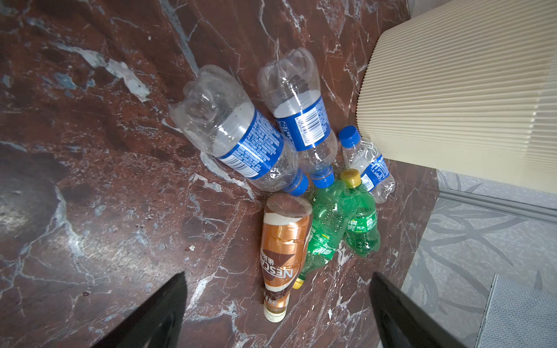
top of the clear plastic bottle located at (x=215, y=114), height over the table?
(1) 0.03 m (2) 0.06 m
(2) 0.06 m
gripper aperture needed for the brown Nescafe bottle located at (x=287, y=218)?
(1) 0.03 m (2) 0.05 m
(2) 0.05 m
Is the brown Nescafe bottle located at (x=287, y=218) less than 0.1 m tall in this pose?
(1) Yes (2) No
(1) Yes
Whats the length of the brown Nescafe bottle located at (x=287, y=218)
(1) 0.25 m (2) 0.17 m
(2) 0.17 m
